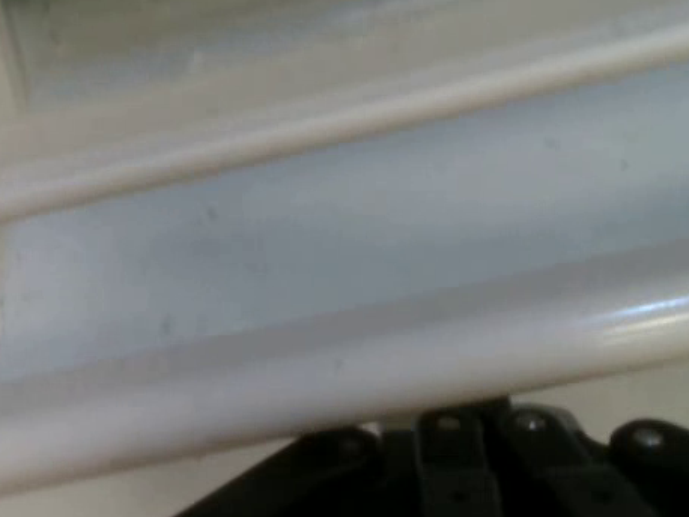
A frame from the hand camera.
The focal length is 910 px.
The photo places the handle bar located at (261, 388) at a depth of 15.7 centimetres.
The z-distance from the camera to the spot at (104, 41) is 38.5 centimetres.
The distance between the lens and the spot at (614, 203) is 29.8 centimetres.
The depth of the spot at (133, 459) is 15.9 centimetres.
